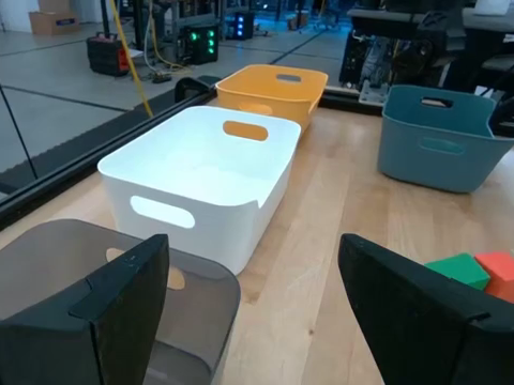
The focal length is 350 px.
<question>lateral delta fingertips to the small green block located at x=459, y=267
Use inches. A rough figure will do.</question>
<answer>right 7 inches</answer>
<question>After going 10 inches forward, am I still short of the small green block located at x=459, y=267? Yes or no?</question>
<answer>no</answer>
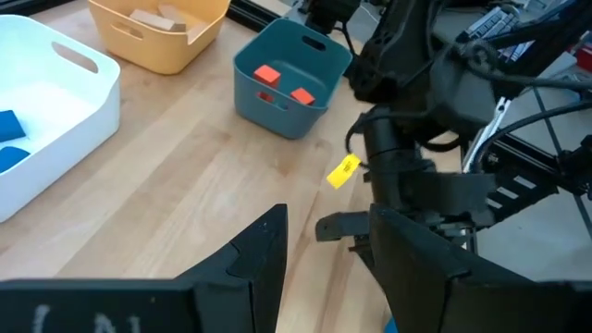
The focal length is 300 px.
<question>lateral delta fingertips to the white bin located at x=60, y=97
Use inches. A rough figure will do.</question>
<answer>left 12 inches</answer>
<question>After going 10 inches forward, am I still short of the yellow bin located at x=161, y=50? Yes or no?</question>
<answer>yes</answer>
